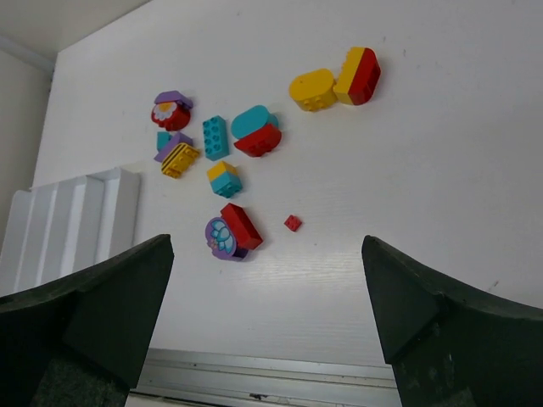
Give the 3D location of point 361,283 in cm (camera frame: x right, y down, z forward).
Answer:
(9.3, 9.4, 37.9)

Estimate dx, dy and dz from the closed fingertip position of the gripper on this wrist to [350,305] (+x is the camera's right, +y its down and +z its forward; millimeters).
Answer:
(88, 100, 229)

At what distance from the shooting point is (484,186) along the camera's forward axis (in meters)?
0.34

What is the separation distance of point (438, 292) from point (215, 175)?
1.367ft

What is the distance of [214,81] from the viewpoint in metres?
0.56

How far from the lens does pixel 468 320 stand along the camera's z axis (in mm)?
66

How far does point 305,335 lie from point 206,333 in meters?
0.15

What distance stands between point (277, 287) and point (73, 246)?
1.473 ft

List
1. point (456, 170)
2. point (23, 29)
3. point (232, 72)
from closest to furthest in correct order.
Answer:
point (456, 170)
point (232, 72)
point (23, 29)

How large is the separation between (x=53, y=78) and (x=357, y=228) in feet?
2.89

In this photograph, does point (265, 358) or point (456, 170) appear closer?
point (456, 170)

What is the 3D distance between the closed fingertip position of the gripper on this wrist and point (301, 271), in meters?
0.28

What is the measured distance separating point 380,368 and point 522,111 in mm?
308

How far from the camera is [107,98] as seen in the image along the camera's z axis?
2.316 feet

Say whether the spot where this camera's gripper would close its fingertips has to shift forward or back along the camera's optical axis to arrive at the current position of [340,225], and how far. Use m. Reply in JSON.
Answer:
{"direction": "forward", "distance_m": 0.256}

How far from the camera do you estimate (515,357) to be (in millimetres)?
54

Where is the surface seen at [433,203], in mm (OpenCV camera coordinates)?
(169, 2, 363)

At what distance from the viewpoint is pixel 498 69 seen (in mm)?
362

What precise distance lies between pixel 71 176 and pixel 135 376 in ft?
2.35

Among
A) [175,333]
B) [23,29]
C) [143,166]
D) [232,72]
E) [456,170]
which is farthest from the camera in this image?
[23,29]

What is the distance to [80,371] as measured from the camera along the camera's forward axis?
0.08m

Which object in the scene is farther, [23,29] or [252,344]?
[23,29]

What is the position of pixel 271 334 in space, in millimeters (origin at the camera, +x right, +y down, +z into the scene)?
(-10, 167, 415)

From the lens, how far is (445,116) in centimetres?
37.7

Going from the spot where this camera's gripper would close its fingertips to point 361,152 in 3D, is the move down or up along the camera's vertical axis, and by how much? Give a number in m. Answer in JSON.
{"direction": "up", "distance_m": 0.080}

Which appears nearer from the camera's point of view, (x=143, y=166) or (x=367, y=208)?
(x=367, y=208)

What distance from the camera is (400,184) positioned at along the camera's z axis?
0.38 meters
